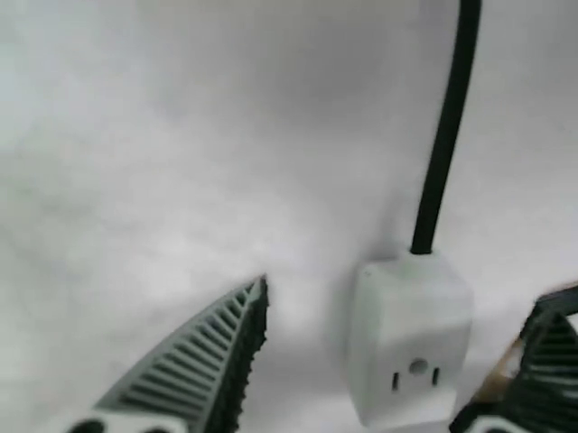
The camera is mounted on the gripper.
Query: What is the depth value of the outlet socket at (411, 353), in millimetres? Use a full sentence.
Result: The distance from the camera to the outlet socket at (411, 353) is 102 mm.
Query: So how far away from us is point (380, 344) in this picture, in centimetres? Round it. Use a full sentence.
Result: Point (380, 344) appears at a camera distance of 10 cm.
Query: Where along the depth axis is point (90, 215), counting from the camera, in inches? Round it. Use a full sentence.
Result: Point (90, 215) lies at roughly 4 in from the camera.
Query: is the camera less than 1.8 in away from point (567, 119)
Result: no
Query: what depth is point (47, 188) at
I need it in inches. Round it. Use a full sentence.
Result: Point (47, 188) lies at roughly 4 in from the camera.
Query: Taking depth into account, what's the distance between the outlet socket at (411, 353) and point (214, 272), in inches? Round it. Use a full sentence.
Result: The distance of the outlet socket at (411, 353) from point (214, 272) is about 2 in.
